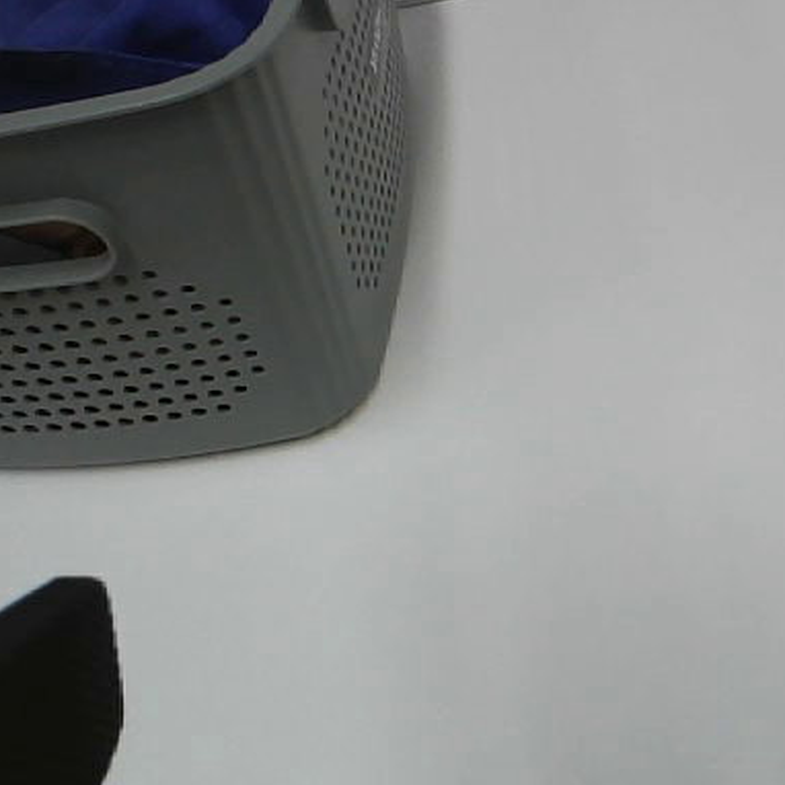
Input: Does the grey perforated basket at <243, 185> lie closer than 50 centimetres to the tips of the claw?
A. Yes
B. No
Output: A
